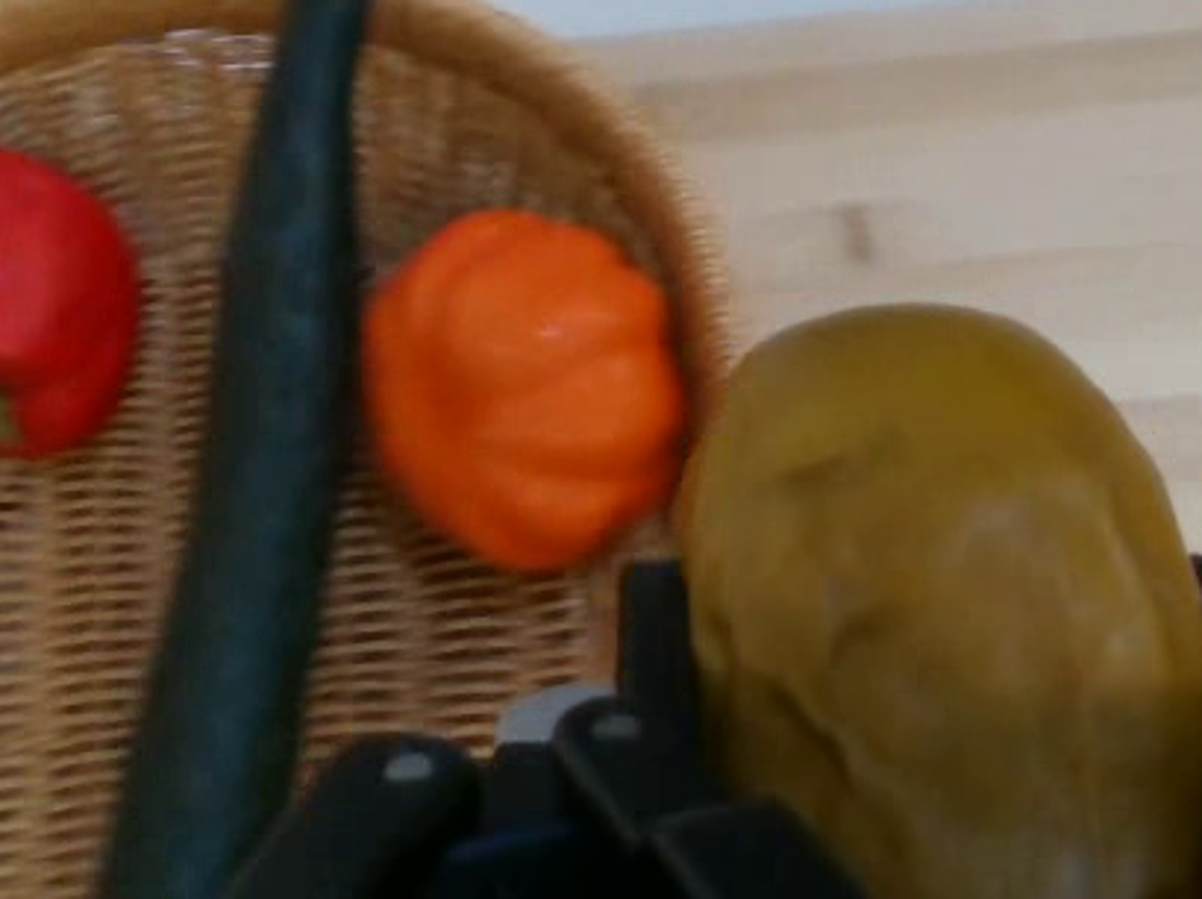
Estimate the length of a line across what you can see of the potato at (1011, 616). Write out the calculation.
True size ~ 4.5 cm
Opposite edges: (694, 646), (1200, 599)
Apparent size = sqrt((1200 - 694)**2 + (646 - 599)**2) = 508 px
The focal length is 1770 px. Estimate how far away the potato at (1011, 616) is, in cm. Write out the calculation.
Distance from the camera = focal length * true size / apparent size = 1770 * 4.5 / 508 = 15.7 cm
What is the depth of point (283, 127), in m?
0.412
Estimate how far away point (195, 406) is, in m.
0.459
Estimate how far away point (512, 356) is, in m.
0.377
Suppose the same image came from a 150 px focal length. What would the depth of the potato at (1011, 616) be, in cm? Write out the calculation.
Distance from the camera = focal length * true size / apparent size = 150 * 4.5 / 508 = 1.3 cm
